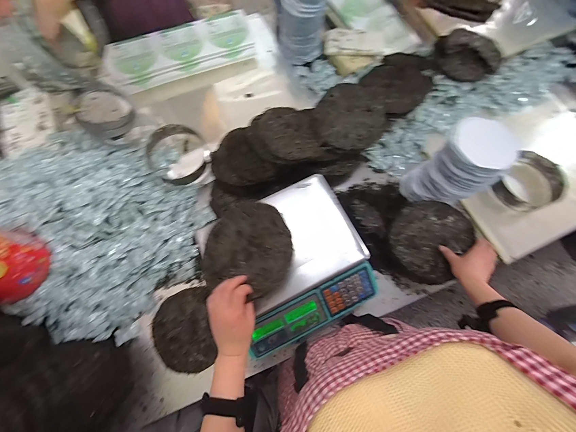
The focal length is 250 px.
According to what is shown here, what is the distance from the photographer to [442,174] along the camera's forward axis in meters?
0.61

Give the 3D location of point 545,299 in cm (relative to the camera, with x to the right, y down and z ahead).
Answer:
(131.1, 42.5, 129.0)

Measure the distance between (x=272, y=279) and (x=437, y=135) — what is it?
0.72m

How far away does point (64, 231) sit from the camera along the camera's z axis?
0.61 m

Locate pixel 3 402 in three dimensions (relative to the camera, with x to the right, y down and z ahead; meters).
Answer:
(-0.448, 0.294, 0.399)

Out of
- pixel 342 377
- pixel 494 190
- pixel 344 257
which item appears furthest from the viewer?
pixel 494 190

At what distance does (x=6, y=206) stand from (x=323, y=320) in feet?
2.60

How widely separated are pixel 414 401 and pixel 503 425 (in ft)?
0.19

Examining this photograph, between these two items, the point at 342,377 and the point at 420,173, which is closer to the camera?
the point at 342,377

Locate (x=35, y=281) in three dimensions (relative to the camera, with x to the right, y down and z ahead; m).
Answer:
(-0.562, 0.146, 0.563)

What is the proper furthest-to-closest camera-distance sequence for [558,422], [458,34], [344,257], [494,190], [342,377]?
[458,34] > [494,190] > [344,257] > [342,377] > [558,422]

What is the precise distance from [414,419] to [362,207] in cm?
57.0

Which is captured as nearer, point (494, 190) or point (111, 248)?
point (111, 248)

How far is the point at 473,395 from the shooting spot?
0.667ft

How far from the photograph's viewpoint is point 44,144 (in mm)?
787

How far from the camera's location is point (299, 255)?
55.2cm

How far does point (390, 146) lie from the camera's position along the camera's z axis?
79.6cm

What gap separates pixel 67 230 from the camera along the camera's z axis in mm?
614

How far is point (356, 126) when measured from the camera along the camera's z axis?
70.3cm

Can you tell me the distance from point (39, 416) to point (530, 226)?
1.20 metres

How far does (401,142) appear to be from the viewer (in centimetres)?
79.7

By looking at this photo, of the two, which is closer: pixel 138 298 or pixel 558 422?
pixel 558 422

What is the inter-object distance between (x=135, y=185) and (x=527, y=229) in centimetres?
111.5
